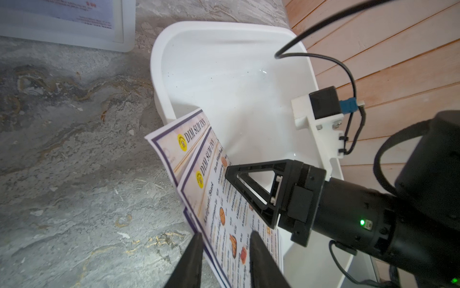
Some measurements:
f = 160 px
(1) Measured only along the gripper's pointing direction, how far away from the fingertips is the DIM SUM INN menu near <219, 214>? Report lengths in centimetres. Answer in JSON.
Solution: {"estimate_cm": 3.9}
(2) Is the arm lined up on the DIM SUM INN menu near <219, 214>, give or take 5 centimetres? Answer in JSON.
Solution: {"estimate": true}
